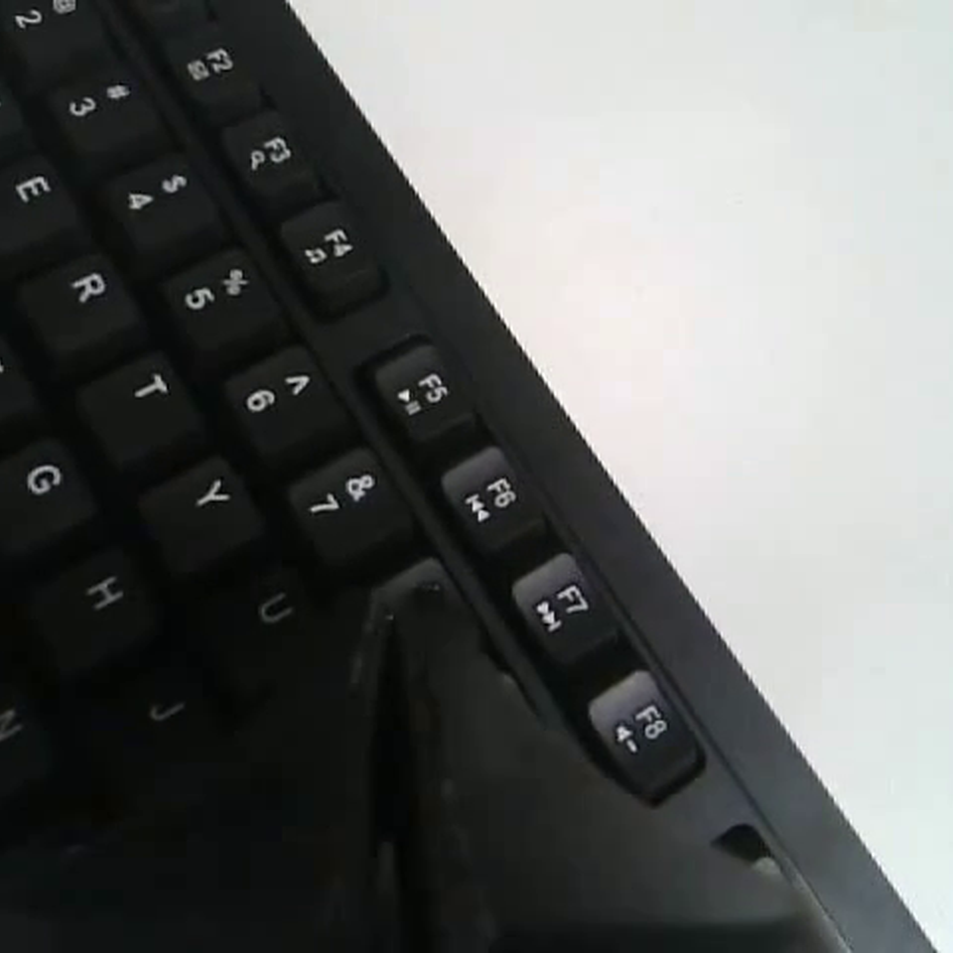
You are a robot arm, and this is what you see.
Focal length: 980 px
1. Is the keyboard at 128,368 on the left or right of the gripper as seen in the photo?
left
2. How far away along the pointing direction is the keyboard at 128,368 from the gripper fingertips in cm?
3.8 cm
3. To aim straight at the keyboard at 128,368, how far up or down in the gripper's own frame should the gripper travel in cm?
3.3 cm up
